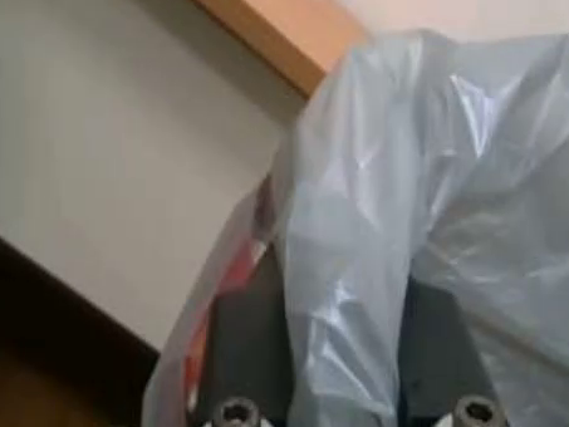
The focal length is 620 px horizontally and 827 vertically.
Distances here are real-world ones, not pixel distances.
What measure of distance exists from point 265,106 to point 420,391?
0.751 feet

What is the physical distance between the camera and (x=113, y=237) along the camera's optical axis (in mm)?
341

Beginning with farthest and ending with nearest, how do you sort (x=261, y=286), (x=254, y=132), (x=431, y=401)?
(x=254, y=132) > (x=261, y=286) > (x=431, y=401)

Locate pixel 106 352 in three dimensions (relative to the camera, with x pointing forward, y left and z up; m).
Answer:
(0.671, 0.198, -0.116)

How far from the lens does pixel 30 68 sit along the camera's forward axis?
31.5cm

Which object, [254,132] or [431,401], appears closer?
[431,401]

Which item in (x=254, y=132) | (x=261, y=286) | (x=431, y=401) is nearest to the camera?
(x=431, y=401)

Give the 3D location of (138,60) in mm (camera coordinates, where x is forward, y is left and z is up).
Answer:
(313, 74, 58)

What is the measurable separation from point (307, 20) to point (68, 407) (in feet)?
1.255

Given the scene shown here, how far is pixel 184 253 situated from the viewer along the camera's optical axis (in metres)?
0.344

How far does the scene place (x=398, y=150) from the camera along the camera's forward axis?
0.380ft

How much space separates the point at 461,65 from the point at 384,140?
21 mm

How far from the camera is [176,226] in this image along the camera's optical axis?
1.115 feet

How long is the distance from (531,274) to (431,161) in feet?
0.119

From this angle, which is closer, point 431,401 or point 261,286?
point 431,401

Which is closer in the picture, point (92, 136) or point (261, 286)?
point (261, 286)

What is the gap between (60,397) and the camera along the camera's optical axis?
0.591 metres

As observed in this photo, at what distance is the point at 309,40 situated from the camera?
0.327 metres

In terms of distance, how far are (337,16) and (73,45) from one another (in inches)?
11.21

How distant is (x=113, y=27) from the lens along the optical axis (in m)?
0.308

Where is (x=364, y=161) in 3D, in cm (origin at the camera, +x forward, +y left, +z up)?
(11.3, -1.5, 0.7)

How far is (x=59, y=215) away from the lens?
33.8cm
